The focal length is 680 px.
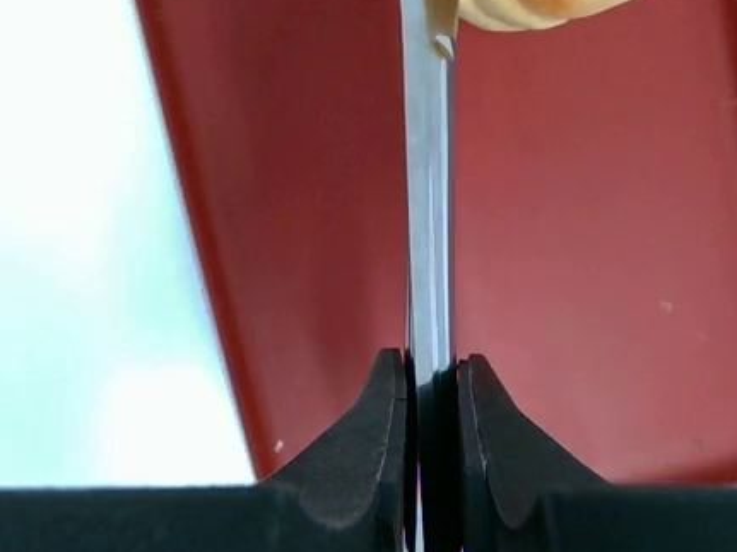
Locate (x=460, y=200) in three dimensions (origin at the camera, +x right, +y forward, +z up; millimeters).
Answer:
(36, 258, 29)

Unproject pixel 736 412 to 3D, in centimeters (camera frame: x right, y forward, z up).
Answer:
(15.2, 26.3, -5.7)

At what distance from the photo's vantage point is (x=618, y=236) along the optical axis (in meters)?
0.258

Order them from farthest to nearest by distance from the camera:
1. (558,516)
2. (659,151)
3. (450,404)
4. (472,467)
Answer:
1. (659,151)
2. (450,404)
3. (472,467)
4. (558,516)

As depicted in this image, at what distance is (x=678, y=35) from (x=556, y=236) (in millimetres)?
91

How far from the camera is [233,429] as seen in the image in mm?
274

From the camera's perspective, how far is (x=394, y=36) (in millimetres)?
254

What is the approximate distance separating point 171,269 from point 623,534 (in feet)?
0.824

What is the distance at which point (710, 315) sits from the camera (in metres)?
0.259

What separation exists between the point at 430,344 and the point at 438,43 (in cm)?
6.0

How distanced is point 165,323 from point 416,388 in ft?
0.568

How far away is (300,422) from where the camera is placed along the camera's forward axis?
0.272 m

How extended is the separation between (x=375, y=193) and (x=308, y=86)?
47mm

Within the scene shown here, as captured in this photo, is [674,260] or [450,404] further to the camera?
[674,260]

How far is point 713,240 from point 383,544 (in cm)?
23.3

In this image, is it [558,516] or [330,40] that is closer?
[558,516]

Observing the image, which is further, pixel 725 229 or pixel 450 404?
pixel 725 229

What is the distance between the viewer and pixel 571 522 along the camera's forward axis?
0.040m

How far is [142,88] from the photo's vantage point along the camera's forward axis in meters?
0.261

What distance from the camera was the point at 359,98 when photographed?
25.7 cm

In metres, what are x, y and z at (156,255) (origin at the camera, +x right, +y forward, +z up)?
(-0.080, 0.268, 0.008)

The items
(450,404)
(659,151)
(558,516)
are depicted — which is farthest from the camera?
(659,151)

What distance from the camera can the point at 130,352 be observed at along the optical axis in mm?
273
